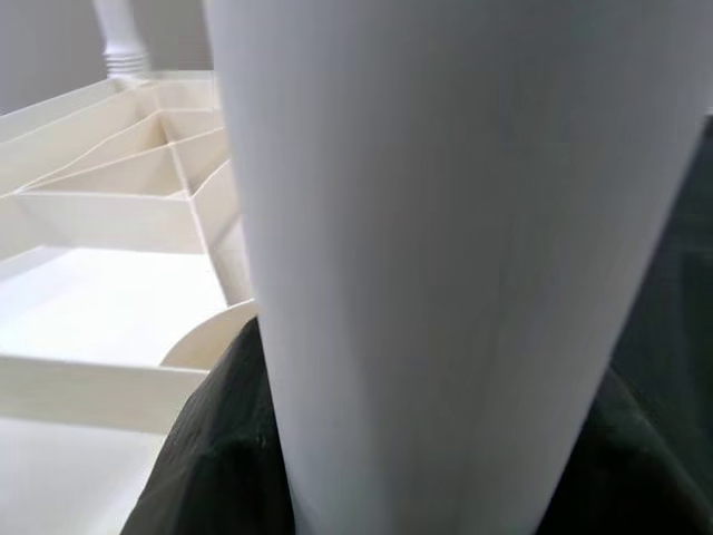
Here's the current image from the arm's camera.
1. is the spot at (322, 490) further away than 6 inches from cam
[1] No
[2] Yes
[1] No
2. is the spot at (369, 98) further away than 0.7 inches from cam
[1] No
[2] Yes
[2] Yes
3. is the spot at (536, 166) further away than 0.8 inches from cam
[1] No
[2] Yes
[2] Yes
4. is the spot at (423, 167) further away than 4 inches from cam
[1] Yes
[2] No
[2] No
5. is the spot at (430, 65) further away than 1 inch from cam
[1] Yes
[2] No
[1] Yes
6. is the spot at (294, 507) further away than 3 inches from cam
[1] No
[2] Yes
[1] No
